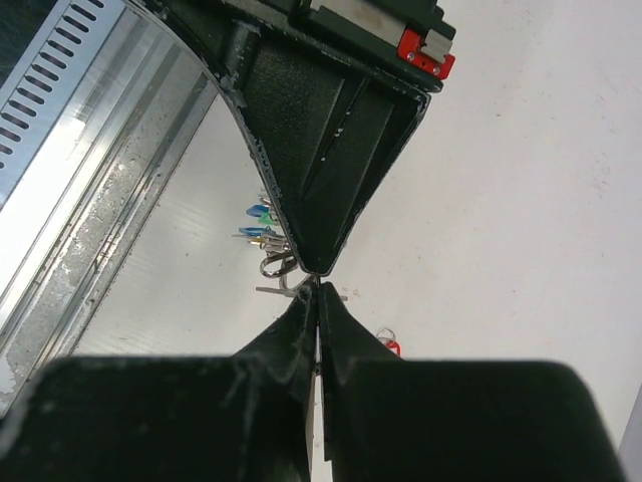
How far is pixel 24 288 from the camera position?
0.956 feet

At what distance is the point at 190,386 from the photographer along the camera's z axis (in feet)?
0.11

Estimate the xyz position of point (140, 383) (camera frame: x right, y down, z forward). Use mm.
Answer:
(-15, 12, 33)

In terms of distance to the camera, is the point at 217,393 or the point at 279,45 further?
the point at 279,45

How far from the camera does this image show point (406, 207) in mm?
408

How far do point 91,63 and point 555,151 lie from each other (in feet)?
1.66

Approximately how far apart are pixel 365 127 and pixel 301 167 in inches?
1.07

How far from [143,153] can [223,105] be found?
0.08 metres

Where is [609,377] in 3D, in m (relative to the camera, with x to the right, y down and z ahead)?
(0.403, 0.187, 0.542)

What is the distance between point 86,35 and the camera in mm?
300

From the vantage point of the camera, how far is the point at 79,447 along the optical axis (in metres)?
0.03

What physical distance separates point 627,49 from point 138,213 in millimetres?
648

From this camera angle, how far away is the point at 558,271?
19.51 inches

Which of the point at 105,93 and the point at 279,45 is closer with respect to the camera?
the point at 279,45

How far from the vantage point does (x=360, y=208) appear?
15.4 centimetres

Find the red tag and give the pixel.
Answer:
(390,346)

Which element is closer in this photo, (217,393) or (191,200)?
(217,393)

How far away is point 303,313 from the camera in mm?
107
